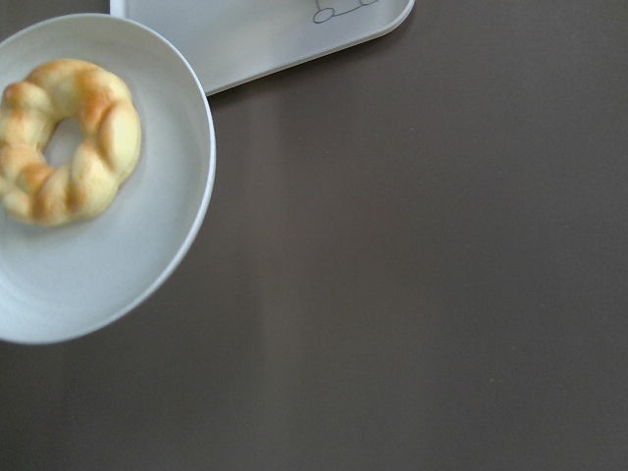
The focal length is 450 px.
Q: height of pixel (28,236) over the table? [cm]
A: ~14.7 centimetres
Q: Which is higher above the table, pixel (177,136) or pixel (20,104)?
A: pixel (20,104)
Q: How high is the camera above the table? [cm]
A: ~32.8 centimetres
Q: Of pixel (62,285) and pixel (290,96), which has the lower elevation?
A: pixel (290,96)
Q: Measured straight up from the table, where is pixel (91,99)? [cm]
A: ~15.2 centimetres
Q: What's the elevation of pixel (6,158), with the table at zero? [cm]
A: ~16.6 centimetres
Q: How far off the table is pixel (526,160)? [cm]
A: ~0.0 centimetres
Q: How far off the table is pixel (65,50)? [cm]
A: ~14.5 centimetres
